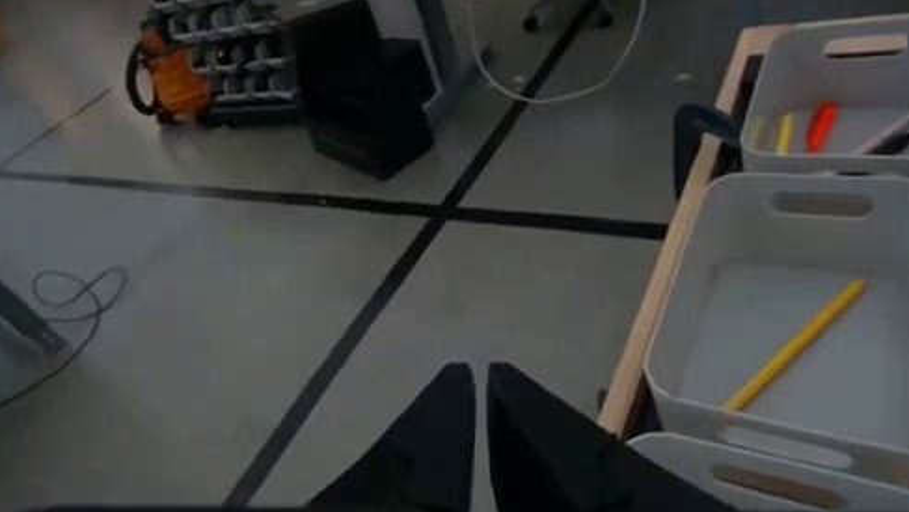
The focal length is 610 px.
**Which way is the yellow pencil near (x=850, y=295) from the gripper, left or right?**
Right

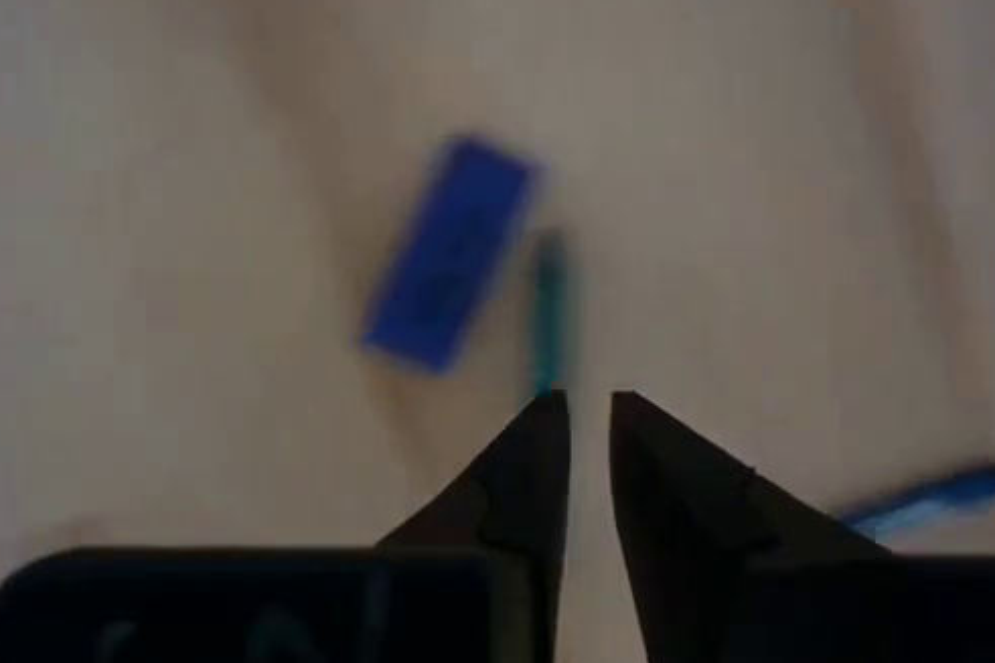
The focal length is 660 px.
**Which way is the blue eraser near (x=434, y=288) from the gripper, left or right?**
Left

